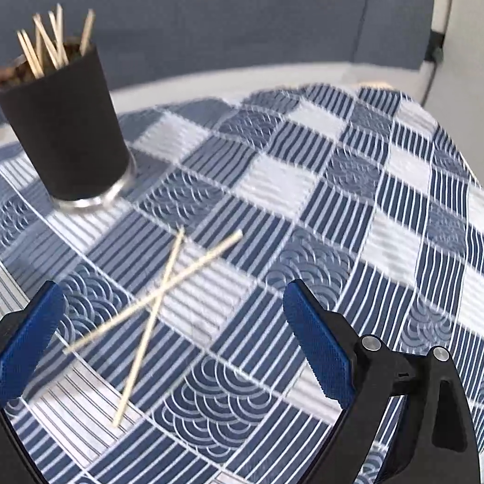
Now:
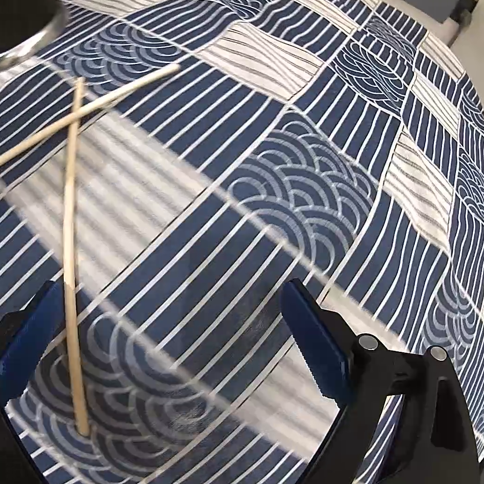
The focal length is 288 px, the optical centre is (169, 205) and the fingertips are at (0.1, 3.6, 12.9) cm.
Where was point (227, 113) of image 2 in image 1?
[259, 234]
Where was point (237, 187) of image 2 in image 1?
[270, 278]
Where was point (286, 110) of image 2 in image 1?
[294, 227]
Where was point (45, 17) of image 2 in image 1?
[122, 164]
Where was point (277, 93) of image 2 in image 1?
[287, 214]
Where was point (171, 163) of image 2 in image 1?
[232, 272]
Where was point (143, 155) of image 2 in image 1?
[215, 269]
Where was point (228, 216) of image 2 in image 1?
[267, 296]
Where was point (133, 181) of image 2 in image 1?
[212, 285]
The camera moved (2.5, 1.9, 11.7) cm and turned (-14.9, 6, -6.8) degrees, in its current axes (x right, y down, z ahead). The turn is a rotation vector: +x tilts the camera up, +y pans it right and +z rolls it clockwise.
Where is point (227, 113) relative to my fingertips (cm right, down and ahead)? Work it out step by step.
Match in image 1: (259, 234)
Lens distortion: too large to triangulate
Depth by eye ≈ 15.7 cm
Right of the camera ≈ 3.4 cm
Down from the camera ≈ -5.3 cm
From the fingertips = (right, down, depth) − fingertips = (3.4, -5.3, 15.7) − (0.1, 3.6, 12.9) = (3.3, -8.9, 2.8) cm
Would the fingertips close on that exact spot? no
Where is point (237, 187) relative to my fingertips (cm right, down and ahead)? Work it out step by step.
Match in image 1: (270, 278)
Lens distortion: too large to triangulate
Depth by eye ≈ 13.9 cm
Right of the camera = (x − centre x) × depth ÷ focal length = (237 − 169) × 13.9 ÷ 288 = 3.3 cm
Down from the camera = (y − centre y) × depth ÷ focal length = (187 − 205) × 13.9 ÷ 288 = -0.9 cm
From the fingertips = (right, down, depth) − fingertips = (3.3, -0.9, 13.9) − (0.1, 3.6, 12.9) = (3.2, -4.5, 1.0) cm
Would the fingertips close on that exact spot? no
